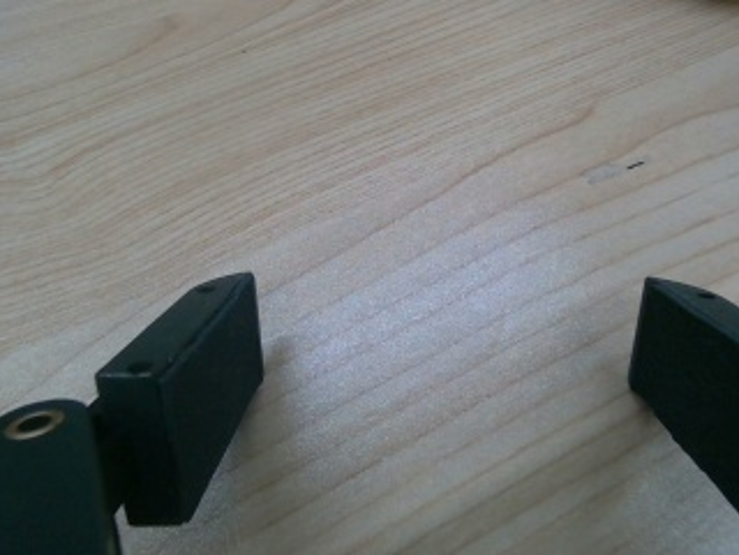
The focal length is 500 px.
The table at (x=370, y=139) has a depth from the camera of 13.5cm.
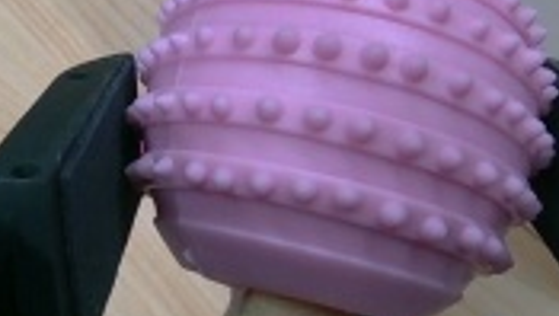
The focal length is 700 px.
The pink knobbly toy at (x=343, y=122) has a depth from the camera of 7.4cm.
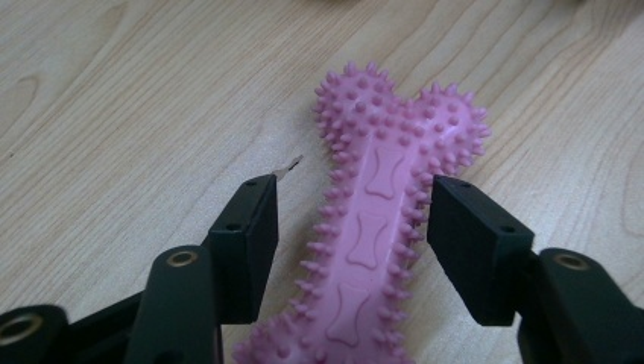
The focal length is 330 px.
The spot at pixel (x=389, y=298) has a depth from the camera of 7.8cm.
